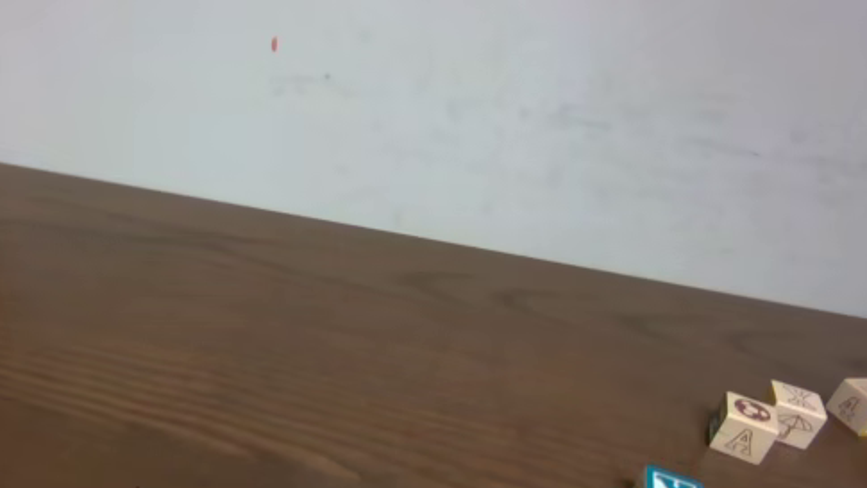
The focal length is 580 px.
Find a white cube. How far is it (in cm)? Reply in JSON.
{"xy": [799, 410], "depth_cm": 37.7}
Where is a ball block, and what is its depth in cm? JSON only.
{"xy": [744, 426], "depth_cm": 36.2}
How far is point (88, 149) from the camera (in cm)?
62.8
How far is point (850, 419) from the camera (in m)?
0.416
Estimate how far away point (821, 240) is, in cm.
54.4
